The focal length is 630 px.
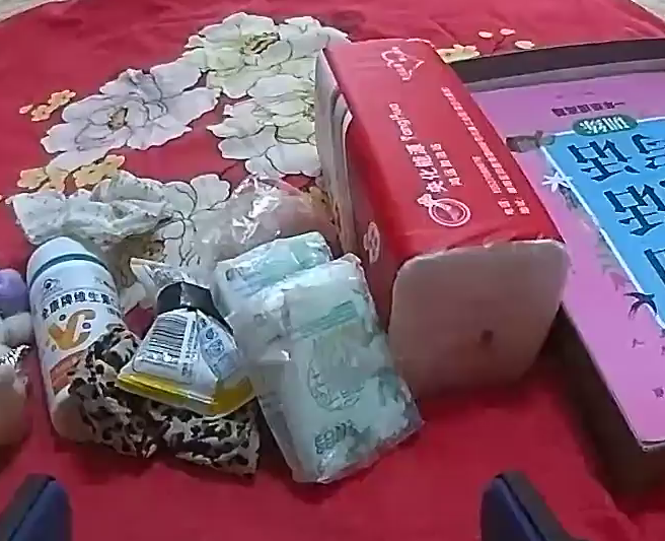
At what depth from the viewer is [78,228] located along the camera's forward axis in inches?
12.72

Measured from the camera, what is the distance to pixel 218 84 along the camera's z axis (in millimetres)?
510

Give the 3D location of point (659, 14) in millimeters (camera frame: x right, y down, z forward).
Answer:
(342, -268, 545)

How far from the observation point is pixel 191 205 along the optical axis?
0.385 meters

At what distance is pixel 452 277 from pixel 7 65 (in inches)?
24.57

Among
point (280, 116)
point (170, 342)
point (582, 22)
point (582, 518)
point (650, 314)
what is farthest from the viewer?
point (582, 22)

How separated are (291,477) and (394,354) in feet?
0.213

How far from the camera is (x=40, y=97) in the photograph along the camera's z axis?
1.832 feet

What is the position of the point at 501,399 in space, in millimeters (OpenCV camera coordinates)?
(75, 56, 264)

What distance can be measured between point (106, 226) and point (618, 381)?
0.273 meters

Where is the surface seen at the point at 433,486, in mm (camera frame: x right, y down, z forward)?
(39, 81, 224)

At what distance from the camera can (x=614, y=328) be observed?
283mm

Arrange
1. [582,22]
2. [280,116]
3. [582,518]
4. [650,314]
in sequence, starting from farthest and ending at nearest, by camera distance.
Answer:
[582,22]
[280,116]
[650,314]
[582,518]

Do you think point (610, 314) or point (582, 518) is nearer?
point (582, 518)

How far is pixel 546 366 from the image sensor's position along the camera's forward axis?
0.275 m

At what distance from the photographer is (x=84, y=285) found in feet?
0.987

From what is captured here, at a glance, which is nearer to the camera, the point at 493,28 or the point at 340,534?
the point at 340,534

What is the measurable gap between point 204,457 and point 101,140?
33.6cm

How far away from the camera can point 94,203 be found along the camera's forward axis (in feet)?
1.114

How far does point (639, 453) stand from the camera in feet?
0.689

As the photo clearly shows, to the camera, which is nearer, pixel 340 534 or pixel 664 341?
pixel 340 534

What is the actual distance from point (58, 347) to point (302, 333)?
0.422 feet

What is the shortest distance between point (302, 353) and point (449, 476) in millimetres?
75
